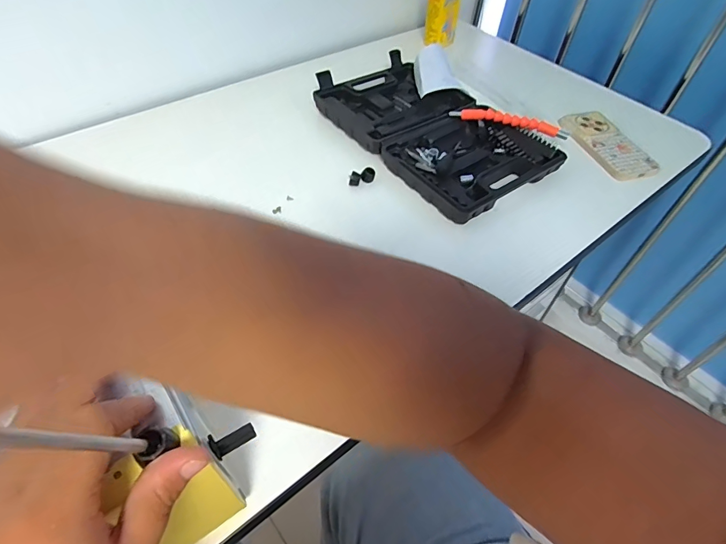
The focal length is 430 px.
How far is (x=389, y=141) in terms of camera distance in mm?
602

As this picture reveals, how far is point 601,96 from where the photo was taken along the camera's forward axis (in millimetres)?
855

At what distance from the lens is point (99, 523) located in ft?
0.552

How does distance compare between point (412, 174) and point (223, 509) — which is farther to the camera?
point (412, 174)

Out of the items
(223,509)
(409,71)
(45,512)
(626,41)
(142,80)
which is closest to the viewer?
(45,512)

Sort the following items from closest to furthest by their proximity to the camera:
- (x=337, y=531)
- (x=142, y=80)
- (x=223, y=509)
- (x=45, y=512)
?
(x=45, y=512), (x=223, y=509), (x=337, y=531), (x=142, y=80)

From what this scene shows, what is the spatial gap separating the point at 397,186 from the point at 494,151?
169mm

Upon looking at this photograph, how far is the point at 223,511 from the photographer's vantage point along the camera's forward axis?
0.978 ft

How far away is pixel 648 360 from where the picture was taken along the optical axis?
120.8 cm

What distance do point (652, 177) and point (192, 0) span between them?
1.325 meters

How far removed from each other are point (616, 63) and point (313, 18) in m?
0.850

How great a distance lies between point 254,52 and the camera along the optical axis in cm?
138.6

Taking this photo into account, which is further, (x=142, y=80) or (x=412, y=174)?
(x=142, y=80)

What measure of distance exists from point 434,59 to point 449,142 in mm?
197

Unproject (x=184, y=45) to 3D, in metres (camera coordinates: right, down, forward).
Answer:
(-0.567, -0.721, 1.364)

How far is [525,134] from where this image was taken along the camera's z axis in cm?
62.5

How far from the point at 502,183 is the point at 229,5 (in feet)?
3.667

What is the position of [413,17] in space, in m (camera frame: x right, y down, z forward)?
(0.140, -0.690, 1.141)

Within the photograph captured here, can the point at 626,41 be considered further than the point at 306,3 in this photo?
No

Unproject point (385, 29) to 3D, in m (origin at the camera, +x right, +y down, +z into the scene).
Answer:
(0.067, -0.696, 1.210)

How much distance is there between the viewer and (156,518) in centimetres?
18.7

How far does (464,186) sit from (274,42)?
1.069 meters

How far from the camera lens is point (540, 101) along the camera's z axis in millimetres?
1024
